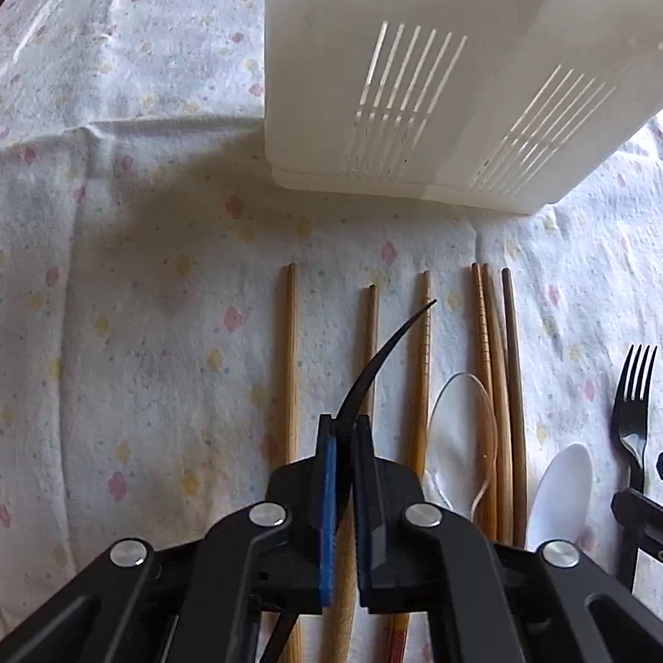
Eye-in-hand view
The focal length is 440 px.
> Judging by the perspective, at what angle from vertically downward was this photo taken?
around 16°
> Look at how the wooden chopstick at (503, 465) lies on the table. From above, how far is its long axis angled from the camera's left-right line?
around 90°
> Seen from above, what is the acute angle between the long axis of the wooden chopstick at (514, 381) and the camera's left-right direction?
around 90°
